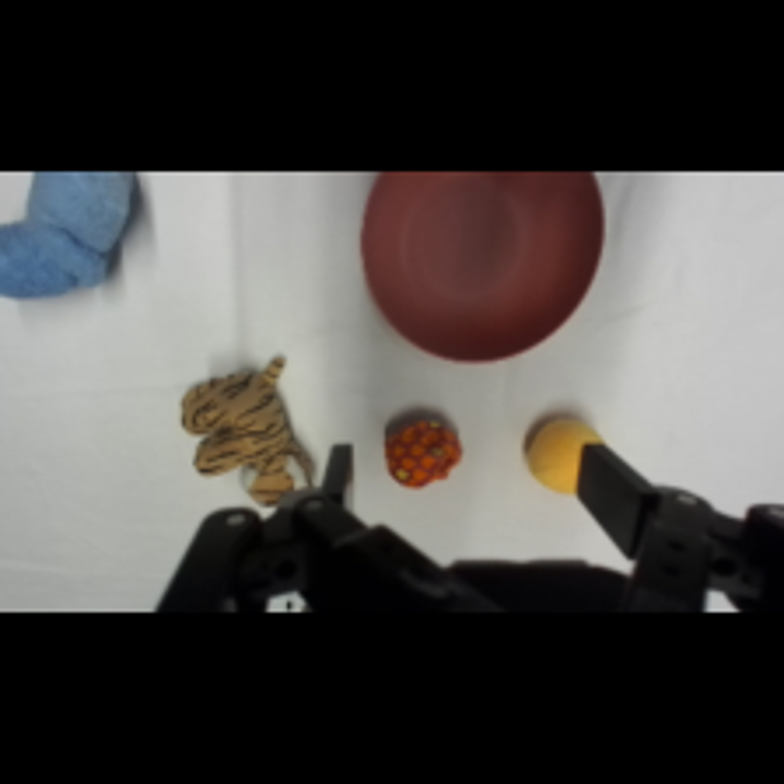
Can the hand, opened 200 millimetres, get around the red ball @ column 421, row 449? True or false? true
Tell me how far into the scene the red ball @ column 421, row 449 sits, measured from the camera. Answer in mm. The estimated depth of the red ball @ column 421, row 449 from the camera is 376 millimetres.
